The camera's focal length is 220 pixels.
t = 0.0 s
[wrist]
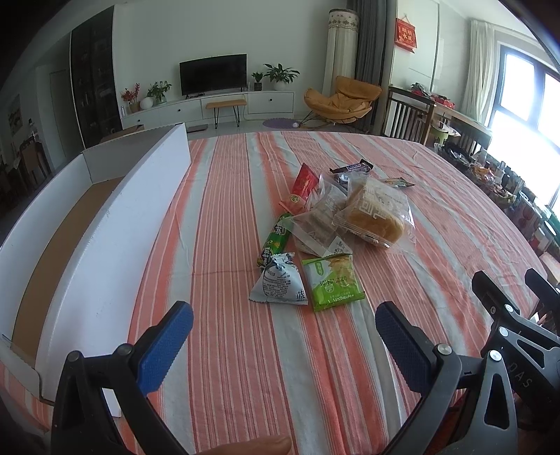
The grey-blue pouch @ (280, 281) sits 19.2 centimetres from the camera.
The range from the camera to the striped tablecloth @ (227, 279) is 23.0 centimetres.
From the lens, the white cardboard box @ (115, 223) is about 16.7 centimetres away.
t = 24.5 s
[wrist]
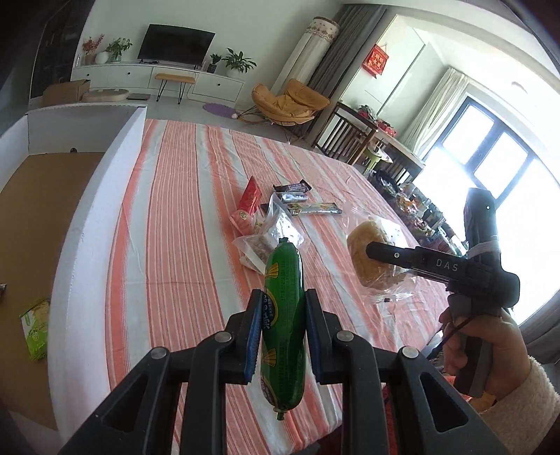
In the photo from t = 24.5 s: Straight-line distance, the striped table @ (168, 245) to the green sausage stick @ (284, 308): 20.8 centimetres.
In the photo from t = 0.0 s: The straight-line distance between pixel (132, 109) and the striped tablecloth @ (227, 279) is 325.5 centimetres.
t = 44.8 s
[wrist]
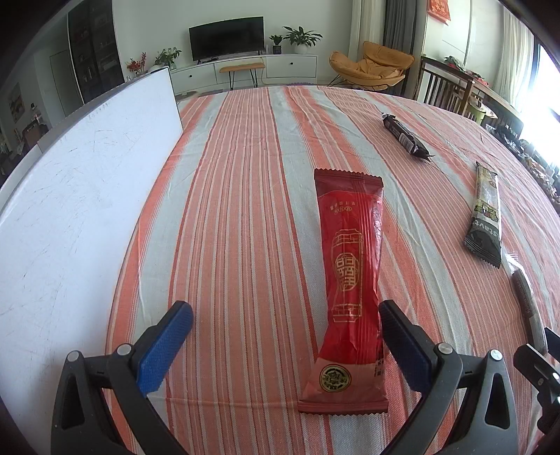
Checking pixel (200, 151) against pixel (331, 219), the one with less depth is pixel (331, 219).
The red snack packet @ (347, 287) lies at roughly 9.0 centimetres from the camera.
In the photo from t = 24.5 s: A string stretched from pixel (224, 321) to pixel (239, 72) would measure 296.1 centimetres.
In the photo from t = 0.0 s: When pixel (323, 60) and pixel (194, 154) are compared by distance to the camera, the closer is pixel (194, 154).
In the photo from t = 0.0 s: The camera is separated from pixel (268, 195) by 34.9 centimetres.
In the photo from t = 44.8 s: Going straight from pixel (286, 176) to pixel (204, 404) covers 17.5 centimetres.
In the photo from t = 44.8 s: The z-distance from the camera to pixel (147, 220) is 15.3 centimetres.
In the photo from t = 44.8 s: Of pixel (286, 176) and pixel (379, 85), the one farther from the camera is pixel (379, 85).
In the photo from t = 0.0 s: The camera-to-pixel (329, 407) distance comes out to 13.9 centimetres.
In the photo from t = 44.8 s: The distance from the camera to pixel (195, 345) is 10.0 centimetres.
